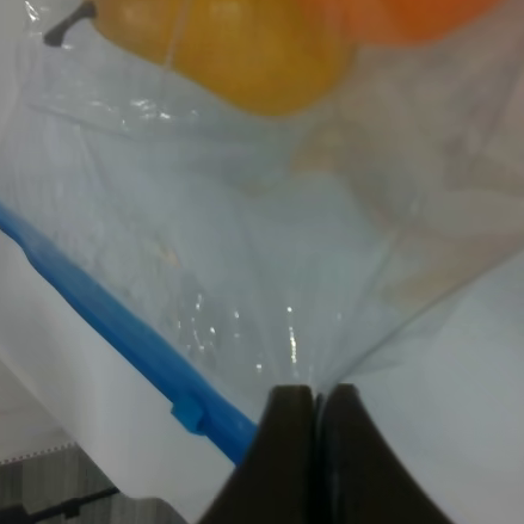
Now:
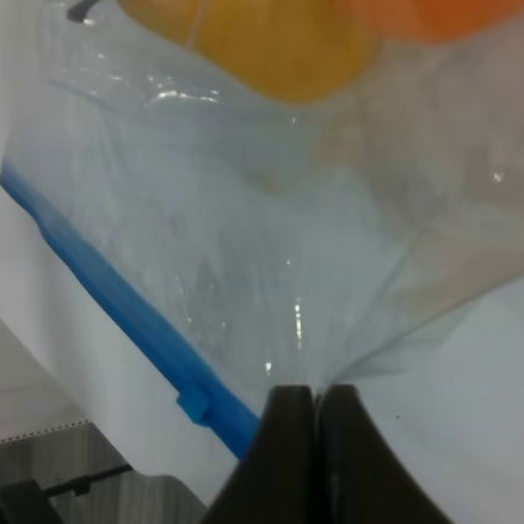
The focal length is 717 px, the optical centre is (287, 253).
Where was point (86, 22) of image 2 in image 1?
[64, 46]
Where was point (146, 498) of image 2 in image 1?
[137, 520]
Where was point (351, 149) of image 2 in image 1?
[326, 168]
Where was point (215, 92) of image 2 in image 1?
[195, 111]
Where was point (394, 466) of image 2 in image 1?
on the gripper
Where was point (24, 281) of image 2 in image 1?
[8, 304]
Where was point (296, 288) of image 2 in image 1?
[276, 305]
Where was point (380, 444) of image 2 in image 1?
on the gripper
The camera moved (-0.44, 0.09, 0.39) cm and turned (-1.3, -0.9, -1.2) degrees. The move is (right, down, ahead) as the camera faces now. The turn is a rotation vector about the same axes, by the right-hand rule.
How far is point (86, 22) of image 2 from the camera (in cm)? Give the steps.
In image 1: (64, 46)
Lens distortion: small
Without the rotation = (64, 46) rotated by (1.3, 0.9, 1.2) degrees = (79, 25)
Parallax in x = 79 - 86 = -7 px, too small to triangulate
Depth by eye ≈ 44.8 cm
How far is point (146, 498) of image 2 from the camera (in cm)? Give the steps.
In image 1: (137, 520)
Lens distortion: small
Without the rotation = (137, 520) rotated by (1.3, 0.9, 1.2) degrees = (145, 498)
Parallax in x = 145 - 146 = -1 px, too small to triangulate
Depth by eye ≈ 161.8 cm
